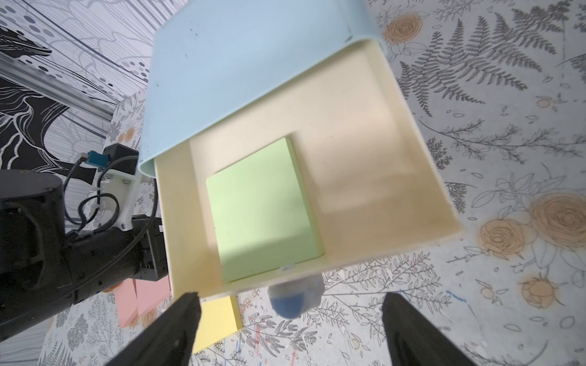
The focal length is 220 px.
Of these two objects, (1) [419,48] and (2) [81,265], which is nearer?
(2) [81,265]

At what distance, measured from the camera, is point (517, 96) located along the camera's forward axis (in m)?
0.198

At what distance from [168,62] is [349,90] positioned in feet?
0.459

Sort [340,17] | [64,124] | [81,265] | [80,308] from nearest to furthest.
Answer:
[340,17]
[81,265]
[80,308]
[64,124]

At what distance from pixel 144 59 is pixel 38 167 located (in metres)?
0.375

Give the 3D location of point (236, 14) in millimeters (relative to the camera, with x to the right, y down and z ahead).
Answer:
(-36, -102, 139)

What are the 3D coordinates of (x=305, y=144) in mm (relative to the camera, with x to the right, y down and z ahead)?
(9, -25, 148)

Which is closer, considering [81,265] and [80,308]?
[81,265]

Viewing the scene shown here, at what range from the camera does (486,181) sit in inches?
7.57

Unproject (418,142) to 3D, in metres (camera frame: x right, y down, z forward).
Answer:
(0.055, -0.017, 0.095)

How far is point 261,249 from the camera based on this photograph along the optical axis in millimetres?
147

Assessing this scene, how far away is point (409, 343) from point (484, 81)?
0.810ft

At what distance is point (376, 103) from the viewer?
13.3 cm

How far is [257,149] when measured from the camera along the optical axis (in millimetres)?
164

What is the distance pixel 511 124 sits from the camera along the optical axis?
195mm

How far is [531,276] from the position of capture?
166mm

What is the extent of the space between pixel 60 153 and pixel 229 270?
2.350 ft

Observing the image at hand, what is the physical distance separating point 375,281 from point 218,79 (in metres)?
0.210

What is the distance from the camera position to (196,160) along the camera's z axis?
188 mm

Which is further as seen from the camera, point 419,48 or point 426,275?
point 419,48

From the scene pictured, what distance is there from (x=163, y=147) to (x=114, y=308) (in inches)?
16.22

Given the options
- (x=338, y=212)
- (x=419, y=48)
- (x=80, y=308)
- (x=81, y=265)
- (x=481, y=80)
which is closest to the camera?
(x=338, y=212)

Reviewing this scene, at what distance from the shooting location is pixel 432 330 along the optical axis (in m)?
0.072
